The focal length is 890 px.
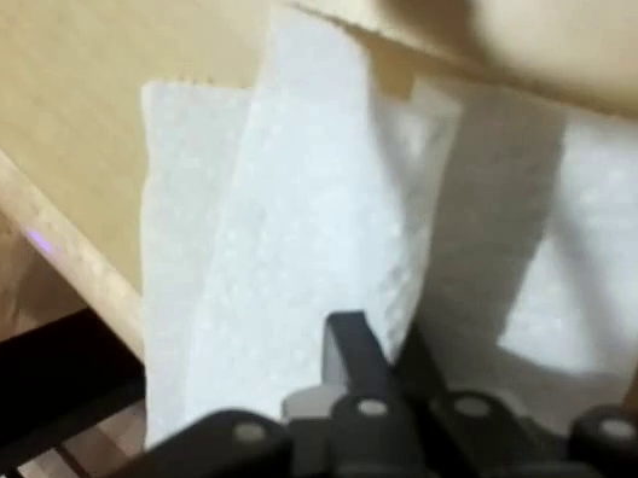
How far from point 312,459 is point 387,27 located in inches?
3.12

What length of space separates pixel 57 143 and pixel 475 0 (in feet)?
0.355

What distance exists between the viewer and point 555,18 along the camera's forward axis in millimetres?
147

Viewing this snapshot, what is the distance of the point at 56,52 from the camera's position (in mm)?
206

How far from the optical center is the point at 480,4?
153 mm

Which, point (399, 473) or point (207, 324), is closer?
point (399, 473)

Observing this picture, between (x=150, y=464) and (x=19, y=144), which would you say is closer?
(x=150, y=464)

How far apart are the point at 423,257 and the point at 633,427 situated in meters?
0.047

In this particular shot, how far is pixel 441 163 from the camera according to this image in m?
0.156

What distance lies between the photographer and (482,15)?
0.501 ft

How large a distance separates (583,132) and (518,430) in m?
0.052

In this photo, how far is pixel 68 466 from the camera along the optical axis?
4.655ft

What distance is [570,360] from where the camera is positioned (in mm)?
159

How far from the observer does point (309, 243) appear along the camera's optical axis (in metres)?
0.172

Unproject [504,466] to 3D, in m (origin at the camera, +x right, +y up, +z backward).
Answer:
(0.022, -0.028, -0.109)

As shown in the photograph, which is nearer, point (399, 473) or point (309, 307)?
point (399, 473)

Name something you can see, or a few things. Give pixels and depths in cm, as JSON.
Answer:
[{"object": "napkin", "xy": [303, 216], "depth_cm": 17.2}]

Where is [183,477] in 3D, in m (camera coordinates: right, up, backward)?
(-0.017, -0.030, -0.108)
